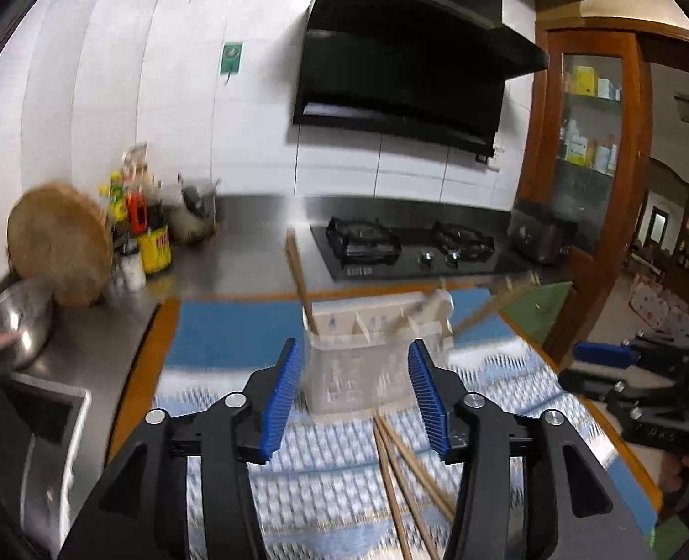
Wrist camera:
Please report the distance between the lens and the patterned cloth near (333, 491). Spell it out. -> Twenty-five centimetres
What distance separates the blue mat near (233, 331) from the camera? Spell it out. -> Forty-six centimetres
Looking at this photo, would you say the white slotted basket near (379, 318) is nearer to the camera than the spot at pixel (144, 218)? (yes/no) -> Yes
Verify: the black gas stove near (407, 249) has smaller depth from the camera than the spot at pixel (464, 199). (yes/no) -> Yes
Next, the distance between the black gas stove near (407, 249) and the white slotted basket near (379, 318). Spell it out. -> Sixty-six centimetres
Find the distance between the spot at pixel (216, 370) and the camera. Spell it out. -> Thirty-nine centimetres
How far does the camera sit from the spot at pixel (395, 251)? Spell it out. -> Ninety centimetres
